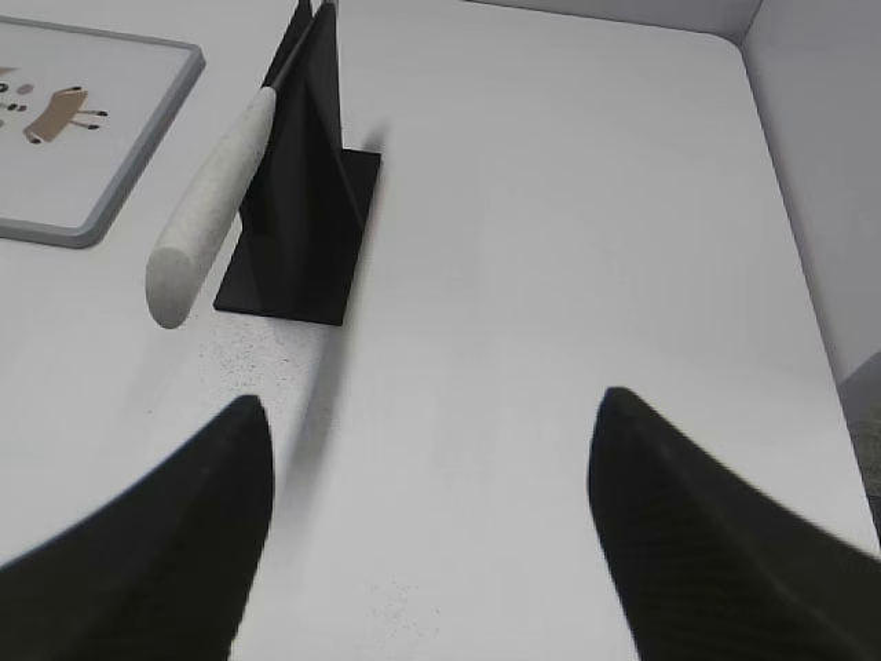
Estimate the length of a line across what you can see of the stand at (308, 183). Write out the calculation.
Actual span: about 17.1 cm
Opposite edges: (277, 317), (337, 61)
Span in the image = sqrt((337 - 277)^2 + (317 - 61)^2) = 263 px
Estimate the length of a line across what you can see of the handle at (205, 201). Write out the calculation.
Actual span: about 2.0 cm
Opposite edges: (185, 192), (234, 215)
Span in the image = sqrt((234 - 185)^2 + (215 - 192)^2) = 54 px
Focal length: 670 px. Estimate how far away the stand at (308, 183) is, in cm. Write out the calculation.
Distance from the camera = focal length * actual span / span in the image = 670 * 17.1 / 263 = 43.6 cm
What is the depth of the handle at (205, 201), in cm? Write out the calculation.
Distance from the camera = focal length * actual span / span in the image = 670 * 2.0 / 54 = 24.8 cm
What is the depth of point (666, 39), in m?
0.636
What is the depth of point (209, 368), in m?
0.390
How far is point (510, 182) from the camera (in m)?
0.505
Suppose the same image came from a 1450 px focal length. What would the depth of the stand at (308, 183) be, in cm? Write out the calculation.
Distance from the camera = focal length * actual span / span in the image = 1450 * 17.1 / 263 = 94.3 cm
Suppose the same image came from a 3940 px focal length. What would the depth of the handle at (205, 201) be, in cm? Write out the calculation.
Distance from the camera = focal length * actual span / span in the image = 3940 * 2.0 / 54 = 145.9 cm
